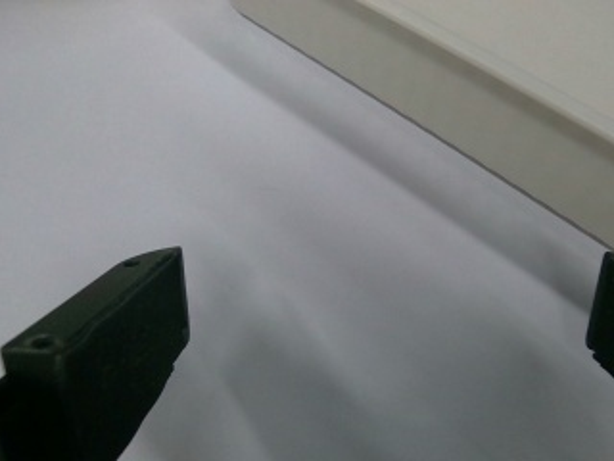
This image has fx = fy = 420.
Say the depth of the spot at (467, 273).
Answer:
0.112 m
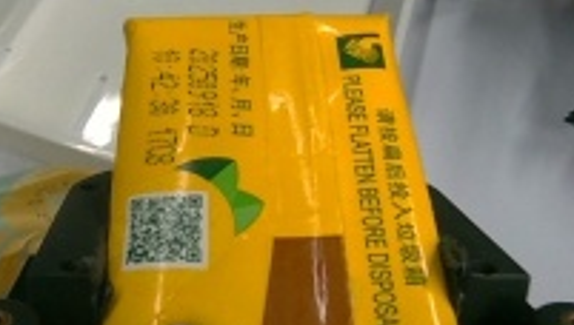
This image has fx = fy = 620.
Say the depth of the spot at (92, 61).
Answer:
0.312 m
